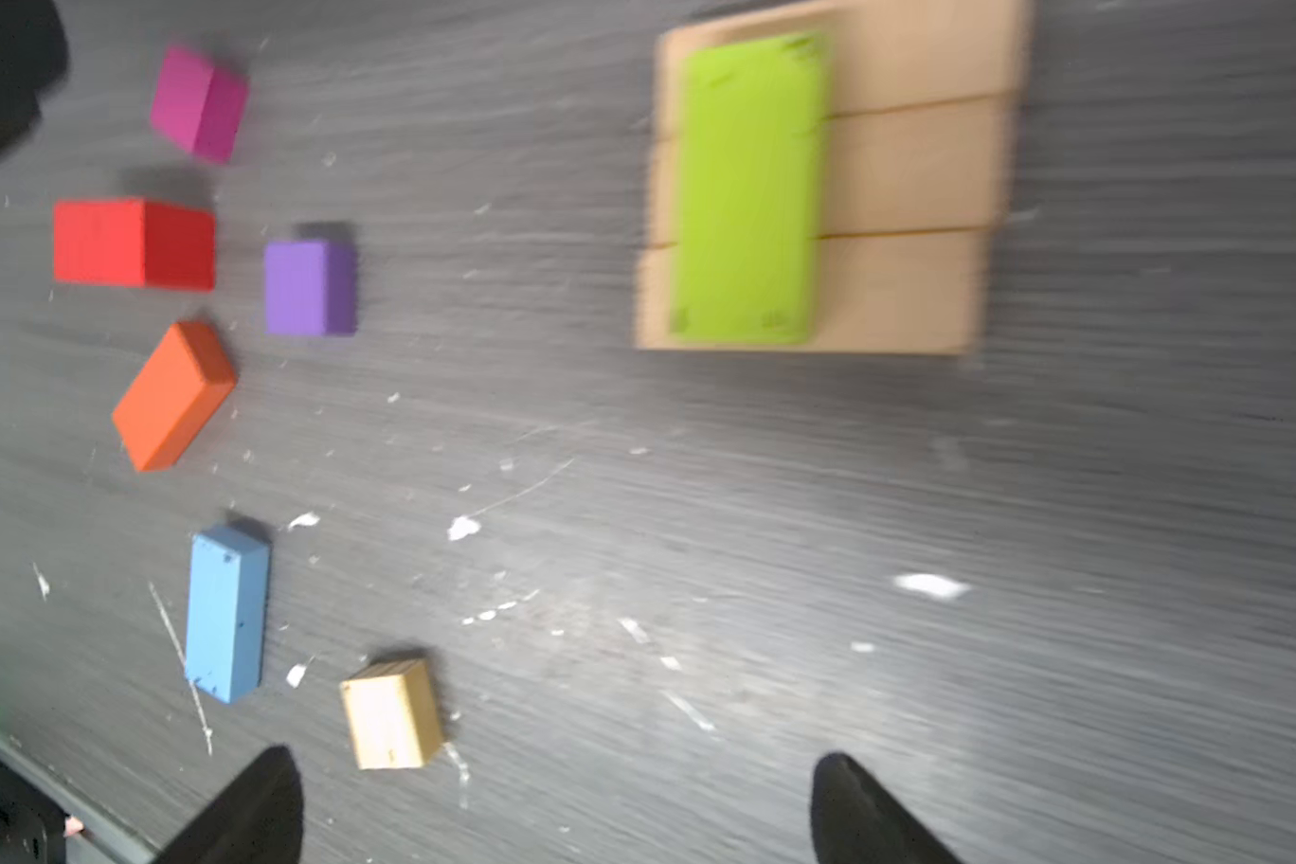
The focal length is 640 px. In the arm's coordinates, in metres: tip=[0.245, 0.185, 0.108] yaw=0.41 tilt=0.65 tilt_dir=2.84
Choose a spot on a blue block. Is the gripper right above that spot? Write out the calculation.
Blue block: at (225, 634)
Going straight down, the gripper lands at: (722, 591)
Gap right in the image ≈ -0.191 m
Gap up in the image ≈ -0.039 m
Image right, in the arm's axes = (cos(yaw), sin(yaw)) = (cos(0.41), sin(0.41)) = (0.917, 0.399)
Image up, in the arm's axes = (-sin(yaw), cos(yaw)) = (-0.399, 0.917)
Move = gap right × image right + gap up × image up = -0.191 × (0.917, 0.399) + (-0.039) × (-0.399, 0.917) = (-0.160, -0.112) m
Goal = tip + move = (0.245, 0.185) + (-0.160, -0.112) = (0.085, 0.073) m
Length of the move = √((-0.160)² + (-0.112)²) = 0.195 m
Lined up (within 0.02 m)? 0.195 ≥ 0.02, so no
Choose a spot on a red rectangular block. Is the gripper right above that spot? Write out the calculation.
Red rectangular block: at (135, 243)
Going straight down, the gripper lands at: (722, 591)
Gap right in the image ≈ -0.205 m
Gap up in the image ≈ 0.102 m
Image right, in the arm's axes = (cos(yaw), sin(yaw)) = (cos(0.41), sin(0.41)) = (0.917, 0.399)
Image up, in the arm's axes = (-sin(yaw), cos(yaw)) = (-0.399, 0.917)
Move = gap right × image right + gap up × image up = -0.205 × (0.917, 0.399) + 0.102 × (-0.399, 0.917) = (-0.229, 0.012) m
Goal = tip + move = (0.245, 0.185) + (-0.229, 0.012) = (0.016, 0.197) m
Length of the move = √((-0.229)² + 0.012²) = 0.229 m
Lined up (within 0.02 m)? 0.229 ≥ 0.02, so no
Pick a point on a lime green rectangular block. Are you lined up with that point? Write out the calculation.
Lime green rectangular block: at (755, 89)
Going straight down, the gripper lands at: (722, 591)
Gap right in the image ≈ 0.014 m
Gap up in the image ≈ 0.113 m
Image right, in the arm's axes = (cos(yaw), sin(yaw)) = (cos(0.41), sin(0.41)) = (0.917, 0.399)
Image up, in the arm's axes = (-sin(yaw), cos(yaw)) = (-0.399, 0.917)
Move = gap right × image right + gap up × image up = 0.014 × (0.917, 0.399) + 0.113 × (-0.399, 0.917) = (-0.032, 0.109) m
Goal = tip + move = (0.245, 0.185) + (-0.032, 0.109) = (0.213, 0.294) m
Length of the move = √((-0.032)² + 0.109²) = 0.114 m
Lined up (within 0.02 m)? 0.114 ≥ 0.02, so no
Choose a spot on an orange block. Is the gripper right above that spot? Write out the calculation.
Orange block: at (180, 388)
Going straight down, the gripper lands at: (722, 591)
Gap right in the image ≈ -0.209 m
Gap up in the image ≈ 0.051 m
Image right, in the arm's axes = (cos(yaw), sin(yaw)) = (cos(0.41), sin(0.41)) = (0.917, 0.399)
Image up, in the arm's axes = (-sin(yaw), cos(yaw)) = (-0.399, 0.917)
Move = gap right × image right + gap up × image up = -0.209 × (0.917, 0.399) + 0.051 × (-0.399, 0.917) = (-0.212, -0.037) m
Goal = tip + move = (0.245, 0.185) + (-0.212, -0.037) = (0.033, 0.148) m
Length of the move = √((-0.212)² + (-0.037)²) = 0.215 m
Lined up (within 0.02 m)? 0.215 ≥ 0.02, so no
